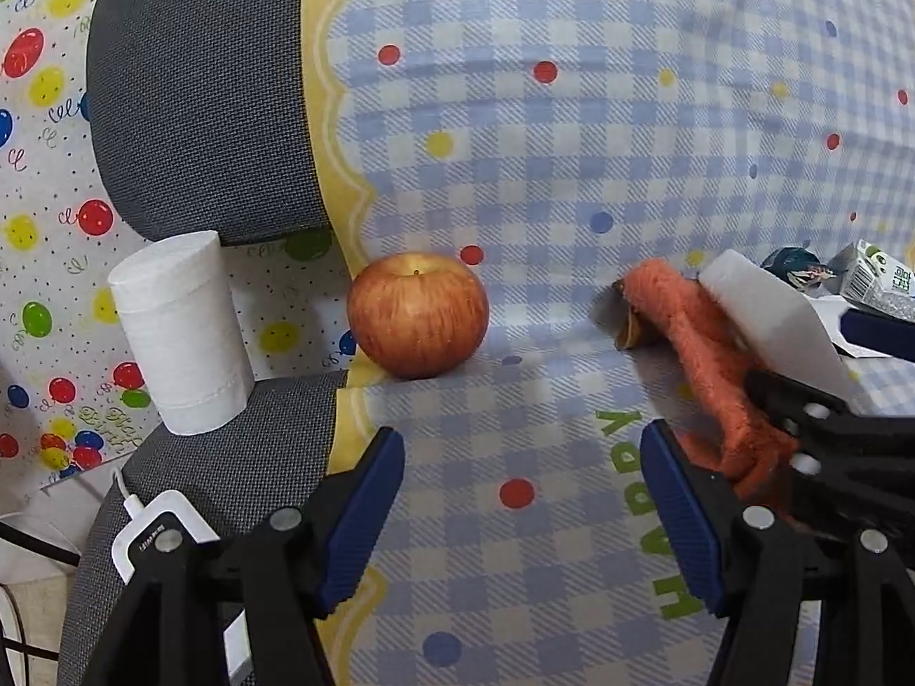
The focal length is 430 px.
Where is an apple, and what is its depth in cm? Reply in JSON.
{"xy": [418, 311], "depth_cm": 22.1}
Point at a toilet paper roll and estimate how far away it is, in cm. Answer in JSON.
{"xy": [173, 301], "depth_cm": 16.7}
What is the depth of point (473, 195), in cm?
24.4
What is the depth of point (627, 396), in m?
0.224
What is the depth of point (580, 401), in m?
0.225
